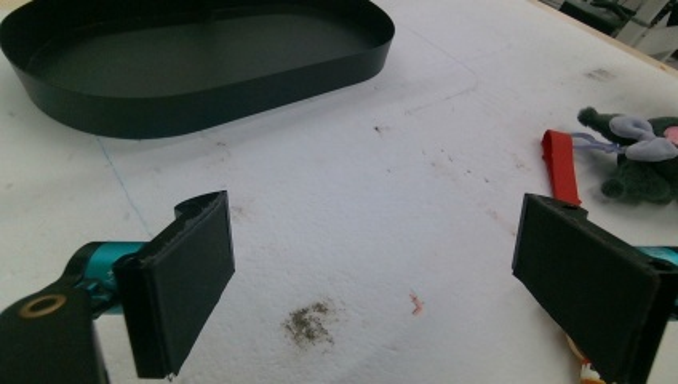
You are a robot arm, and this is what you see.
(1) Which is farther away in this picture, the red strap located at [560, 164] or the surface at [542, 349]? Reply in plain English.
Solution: The red strap located at [560, 164] is the farther one.
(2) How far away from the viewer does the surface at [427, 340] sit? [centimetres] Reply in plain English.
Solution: The camera is 16.9cm from the surface at [427, 340].
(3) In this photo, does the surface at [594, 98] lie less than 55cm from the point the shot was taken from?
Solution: Yes.
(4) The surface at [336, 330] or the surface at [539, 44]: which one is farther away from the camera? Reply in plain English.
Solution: The surface at [539, 44] is farther.
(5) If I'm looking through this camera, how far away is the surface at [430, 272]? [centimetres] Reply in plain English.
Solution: About 19.4cm.
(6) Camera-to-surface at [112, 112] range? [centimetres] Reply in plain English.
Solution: 19.8cm, roughly.
